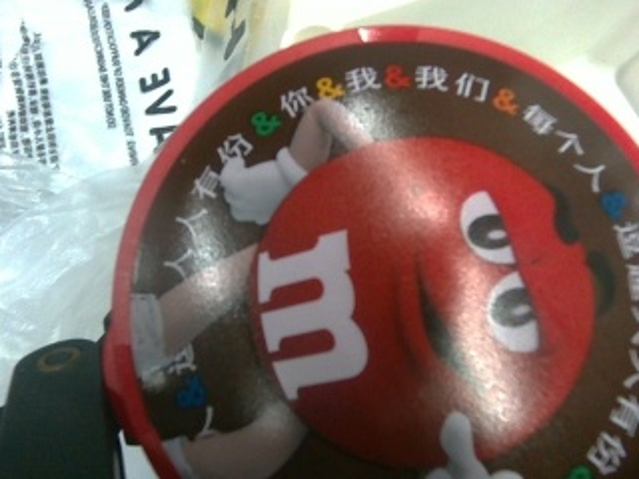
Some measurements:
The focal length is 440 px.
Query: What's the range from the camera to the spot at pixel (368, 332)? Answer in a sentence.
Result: The estimated depth of the spot at pixel (368, 332) from the camera is 5.9 cm.
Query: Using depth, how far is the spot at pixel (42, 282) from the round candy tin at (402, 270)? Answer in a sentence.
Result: In the real scene, the spot at pixel (42, 282) and the round candy tin at (402, 270) are separated by 14.1 cm, point to point.
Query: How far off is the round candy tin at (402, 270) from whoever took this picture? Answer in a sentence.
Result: The estimated depth of the round candy tin at (402, 270) from the camera is 6.0 cm.
